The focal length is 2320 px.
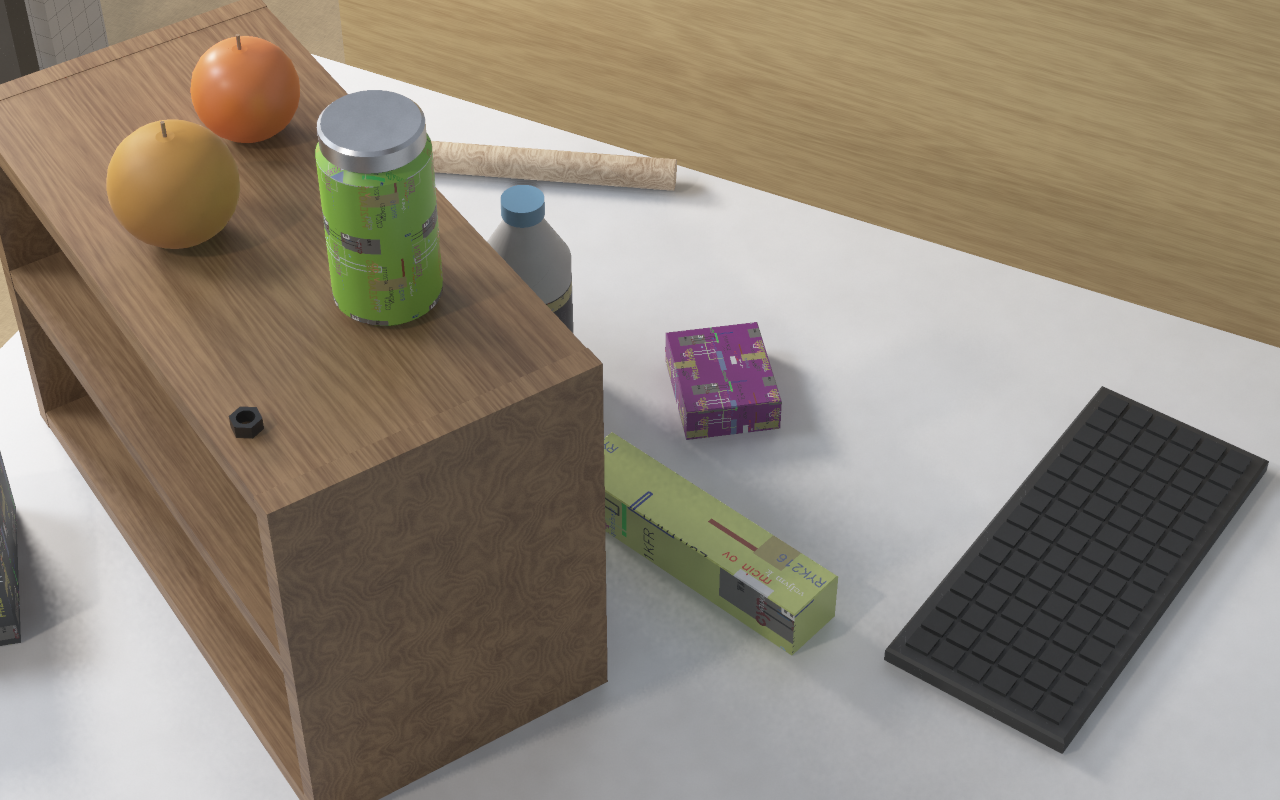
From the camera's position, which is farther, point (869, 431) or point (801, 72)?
point (801, 72)

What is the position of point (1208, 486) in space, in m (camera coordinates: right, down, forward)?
(0.390, 0.059, 1.592)

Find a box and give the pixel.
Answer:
(722, 381)

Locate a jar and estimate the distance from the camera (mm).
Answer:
(379, 207), 1248 mm

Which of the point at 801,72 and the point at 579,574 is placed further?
the point at 801,72

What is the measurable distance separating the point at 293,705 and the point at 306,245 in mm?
269

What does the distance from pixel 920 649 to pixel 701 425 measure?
0.248 meters

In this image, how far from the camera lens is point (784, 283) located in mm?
1767

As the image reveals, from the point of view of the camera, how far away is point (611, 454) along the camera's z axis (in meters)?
1.580

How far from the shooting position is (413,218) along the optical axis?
1264 millimetres

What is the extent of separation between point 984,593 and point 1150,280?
42.5 cm

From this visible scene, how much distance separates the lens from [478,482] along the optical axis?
4.248 ft

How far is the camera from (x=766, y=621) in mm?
1505

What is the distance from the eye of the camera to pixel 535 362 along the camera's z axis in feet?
4.249

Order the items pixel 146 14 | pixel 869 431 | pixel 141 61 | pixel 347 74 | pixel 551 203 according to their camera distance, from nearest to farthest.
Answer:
pixel 141 61
pixel 869 431
pixel 551 203
pixel 347 74
pixel 146 14

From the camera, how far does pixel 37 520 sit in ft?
5.224

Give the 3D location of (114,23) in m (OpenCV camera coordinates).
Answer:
(-0.775, -0.555, 3.416)

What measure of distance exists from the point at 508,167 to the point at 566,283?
0.266 meters

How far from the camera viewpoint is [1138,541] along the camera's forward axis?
5.103ft
